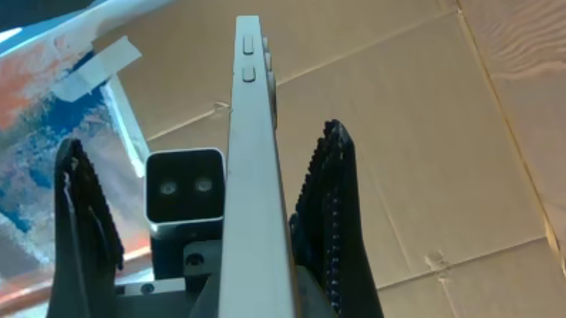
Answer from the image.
Would you say pixel x=542, y=213 or pixel x=36, y=85 is farther from the camera?
pixel x=36, y=85

For the log: distance between pixel x=36, y=85 and pixel x=433, y=310 in meters? Just the number.
0.847

Looking at this photo, is pixel x=7, y=179 or pixel x=333, y=92 farther from where the picture was taken?
pixel x=7, y=179

